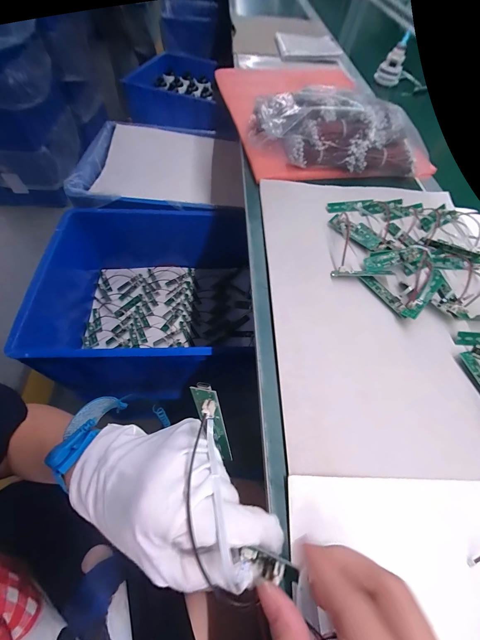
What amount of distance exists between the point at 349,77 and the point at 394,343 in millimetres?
936

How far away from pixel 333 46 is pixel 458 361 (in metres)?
1.401

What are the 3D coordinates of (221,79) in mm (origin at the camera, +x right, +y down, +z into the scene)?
(-54, -697, 771)

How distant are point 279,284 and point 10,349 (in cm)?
47.9

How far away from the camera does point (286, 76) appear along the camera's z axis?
0.715 m

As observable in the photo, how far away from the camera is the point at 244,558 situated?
5.35 inches

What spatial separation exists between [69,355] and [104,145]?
772mm

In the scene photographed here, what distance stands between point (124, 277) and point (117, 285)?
3.2 cm

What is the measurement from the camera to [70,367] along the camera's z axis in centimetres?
51.4

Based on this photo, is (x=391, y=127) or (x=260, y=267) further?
(x=391, y=127)

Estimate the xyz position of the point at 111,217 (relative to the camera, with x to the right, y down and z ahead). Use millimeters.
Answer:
(-339, -271, 703)

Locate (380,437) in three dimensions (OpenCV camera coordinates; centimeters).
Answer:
(14.6, 12.1, 27.6)

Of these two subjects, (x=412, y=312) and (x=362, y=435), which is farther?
(x=412, y=312)

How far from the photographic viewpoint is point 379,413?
0.954 feet

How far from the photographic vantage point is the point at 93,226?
72.1cm

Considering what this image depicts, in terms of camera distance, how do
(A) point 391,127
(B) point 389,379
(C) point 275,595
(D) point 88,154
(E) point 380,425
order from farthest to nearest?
(D) point 88,154
(A) point 391,127
(B) point 389,379
(E) point 380,425
(C) point 275,595

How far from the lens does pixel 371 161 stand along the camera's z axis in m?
0.494

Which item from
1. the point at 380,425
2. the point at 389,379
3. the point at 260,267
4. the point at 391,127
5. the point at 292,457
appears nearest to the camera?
the point at 292,457

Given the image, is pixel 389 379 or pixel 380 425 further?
pixel 389 379

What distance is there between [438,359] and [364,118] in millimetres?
423

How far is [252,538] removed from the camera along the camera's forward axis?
0.137m

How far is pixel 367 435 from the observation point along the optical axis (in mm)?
275

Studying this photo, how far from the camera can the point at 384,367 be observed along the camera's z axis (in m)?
0.319
